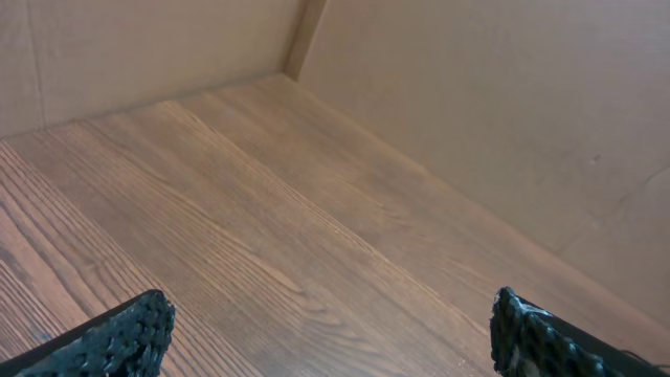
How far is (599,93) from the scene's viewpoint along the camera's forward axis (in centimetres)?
66.5

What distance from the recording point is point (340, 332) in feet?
1.498

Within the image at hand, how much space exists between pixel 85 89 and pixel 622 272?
1.139 meters

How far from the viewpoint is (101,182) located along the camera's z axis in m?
0.486

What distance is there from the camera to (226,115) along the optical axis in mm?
725

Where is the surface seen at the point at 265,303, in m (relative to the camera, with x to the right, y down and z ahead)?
(-0.093, 0.150, 0.447)

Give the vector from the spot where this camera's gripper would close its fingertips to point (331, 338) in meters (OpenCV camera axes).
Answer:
(-0.005, 0.162, 0.350)

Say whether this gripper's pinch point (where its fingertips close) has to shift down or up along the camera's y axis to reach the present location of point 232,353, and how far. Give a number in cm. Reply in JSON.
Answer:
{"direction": "down", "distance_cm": 15.4}

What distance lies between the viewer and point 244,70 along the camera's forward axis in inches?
33.93

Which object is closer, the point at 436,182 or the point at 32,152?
the point at 32,152

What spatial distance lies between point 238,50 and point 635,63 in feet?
2.662

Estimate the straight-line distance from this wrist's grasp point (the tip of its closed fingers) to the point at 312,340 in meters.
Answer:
0.374

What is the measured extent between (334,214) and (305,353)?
0.262 metres

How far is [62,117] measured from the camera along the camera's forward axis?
537mm

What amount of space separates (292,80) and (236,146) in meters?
0.393

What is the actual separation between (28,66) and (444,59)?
749 millimetres

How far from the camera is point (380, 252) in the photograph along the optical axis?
596 millimetres

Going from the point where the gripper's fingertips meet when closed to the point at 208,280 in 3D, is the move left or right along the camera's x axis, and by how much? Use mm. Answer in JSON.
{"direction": "left", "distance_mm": 164}

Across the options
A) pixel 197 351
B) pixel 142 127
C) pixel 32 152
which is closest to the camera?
pixel 197 351

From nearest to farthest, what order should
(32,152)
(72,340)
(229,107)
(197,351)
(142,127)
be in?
1. (72,340)
2. (197,351)
3. (32,152)
4. (142,127)
5. (229,107)

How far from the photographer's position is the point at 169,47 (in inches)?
24.94

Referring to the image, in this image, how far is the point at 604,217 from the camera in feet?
2.442

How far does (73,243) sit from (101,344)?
1.420 ft

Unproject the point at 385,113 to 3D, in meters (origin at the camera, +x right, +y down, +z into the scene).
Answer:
(0.131, -0.198, 0.892)

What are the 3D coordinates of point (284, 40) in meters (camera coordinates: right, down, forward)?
(-0.141, -0.406, 0.923)

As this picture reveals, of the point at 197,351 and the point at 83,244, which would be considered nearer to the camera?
the point at 197,351
